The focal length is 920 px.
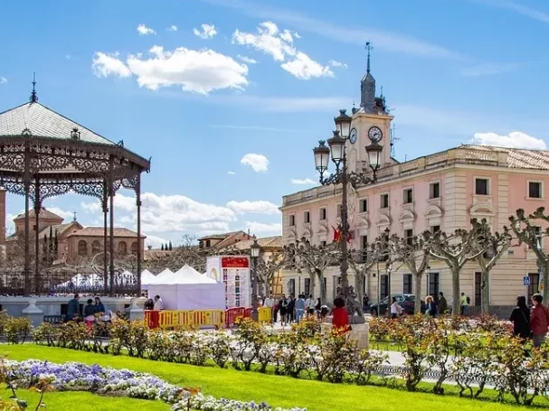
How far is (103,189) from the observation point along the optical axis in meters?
27.2

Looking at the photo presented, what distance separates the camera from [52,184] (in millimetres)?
28533

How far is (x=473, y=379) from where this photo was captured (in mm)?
12249

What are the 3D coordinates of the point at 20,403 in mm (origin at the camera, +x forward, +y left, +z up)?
(5533, 1505, -1173)

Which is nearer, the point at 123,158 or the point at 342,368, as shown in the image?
the point at 342,368

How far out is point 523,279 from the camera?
43.0 meters

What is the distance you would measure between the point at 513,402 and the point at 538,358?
626mm

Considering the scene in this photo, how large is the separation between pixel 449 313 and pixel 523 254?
1068 cm

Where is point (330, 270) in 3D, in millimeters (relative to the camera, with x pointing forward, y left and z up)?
(58496, -3553, -4118)

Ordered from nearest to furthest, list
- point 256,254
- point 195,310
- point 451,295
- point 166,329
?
point 166,329 → point 195,310 → point 256,254 → point 451,295

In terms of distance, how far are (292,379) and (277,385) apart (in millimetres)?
951

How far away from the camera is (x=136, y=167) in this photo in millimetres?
26210

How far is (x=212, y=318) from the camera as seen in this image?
2823 centimetres

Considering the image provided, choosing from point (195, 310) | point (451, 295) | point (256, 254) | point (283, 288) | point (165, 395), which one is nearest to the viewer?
point (165, 395)

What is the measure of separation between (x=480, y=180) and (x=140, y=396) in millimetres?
36212

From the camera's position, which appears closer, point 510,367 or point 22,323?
point 510,367

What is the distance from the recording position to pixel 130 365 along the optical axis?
15.3 metres

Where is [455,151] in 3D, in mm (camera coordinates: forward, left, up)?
(45150, -8878, 2663)

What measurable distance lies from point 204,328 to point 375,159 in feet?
38.8

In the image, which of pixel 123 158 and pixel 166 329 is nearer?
pixel 166 329

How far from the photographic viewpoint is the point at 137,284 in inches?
1044

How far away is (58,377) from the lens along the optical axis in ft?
39.4

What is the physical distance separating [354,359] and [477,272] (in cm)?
3264
